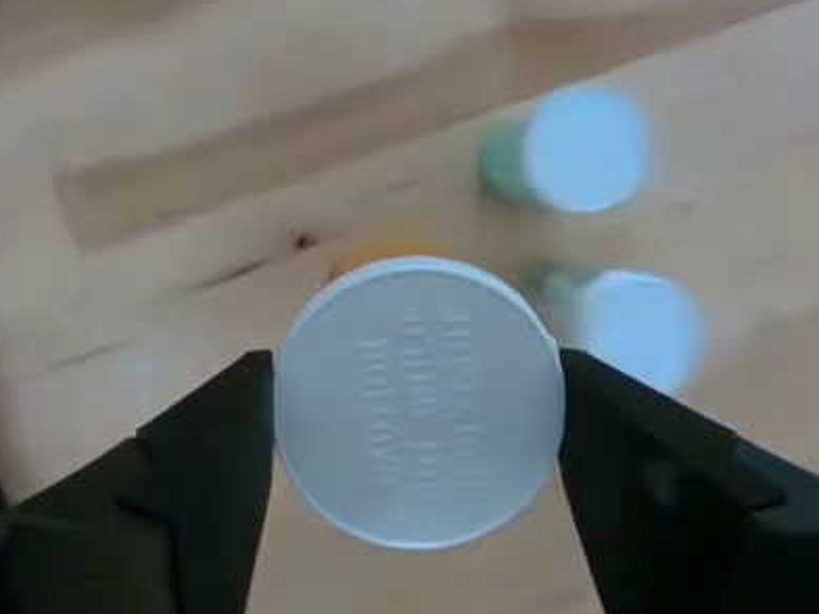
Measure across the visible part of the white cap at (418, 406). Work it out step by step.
Actual span ≈ 4.3 cm
Edge pixels: (418, 257), (418, 548)
Span in the image = 548 − 257 = 291 px
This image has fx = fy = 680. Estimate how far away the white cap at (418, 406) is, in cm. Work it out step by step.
Distance from the camera = focal length × actual span / span in the image = 680 × 4.3 / 291 = 10.0 cm
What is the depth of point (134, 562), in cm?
5.3
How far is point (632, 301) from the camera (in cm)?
14.2
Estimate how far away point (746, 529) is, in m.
0.061
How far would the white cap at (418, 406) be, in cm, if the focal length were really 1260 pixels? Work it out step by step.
Distance from the camera = focal length × actual span / span in the image = 1260 × 4.3 / 291 = 18.6 cm
